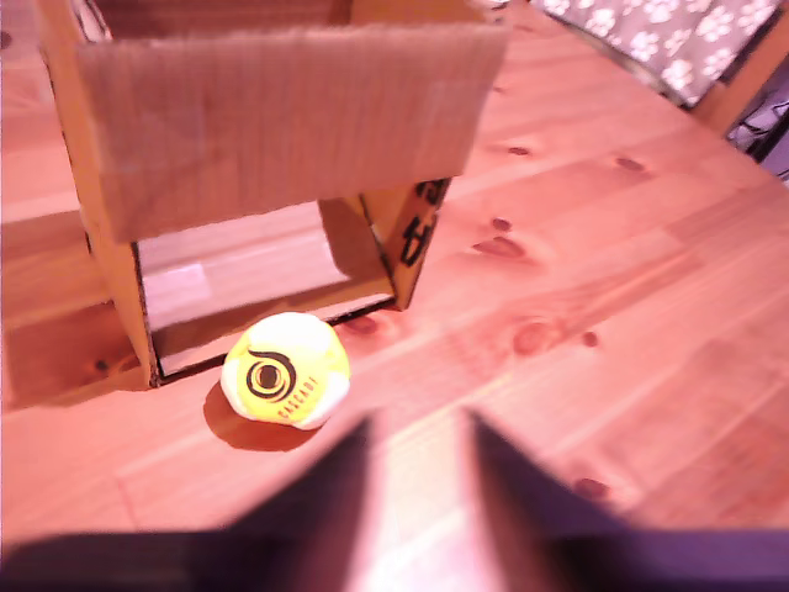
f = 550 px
- Does the yellow blob stretch wider than 7 cm? Yes or no?
- No
- I'm wondering how far the cardboard dice tower located at (266, 148) is from the yellow blob located at (286, 373). Give it in cm.
- 9.9 cm
- The cardboard dice tower — depth? Give it in cm.
- 19.6 cm
